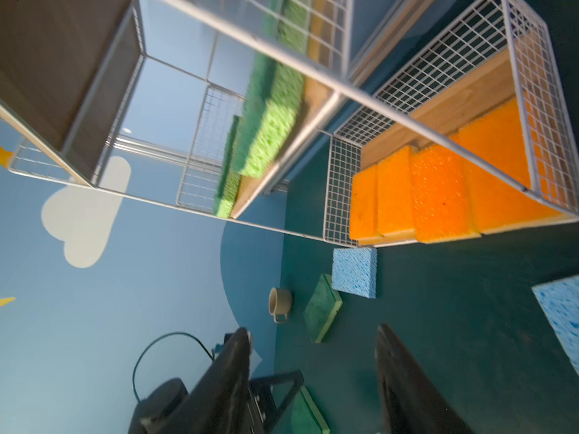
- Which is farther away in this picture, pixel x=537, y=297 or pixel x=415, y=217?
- pixel x=415, y=217
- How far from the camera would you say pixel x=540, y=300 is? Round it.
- 19 centimeters
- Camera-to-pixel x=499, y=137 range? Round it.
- 22 centimeters
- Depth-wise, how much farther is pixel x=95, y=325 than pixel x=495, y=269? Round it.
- 44 centimeters
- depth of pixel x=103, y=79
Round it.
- 27 centimeters
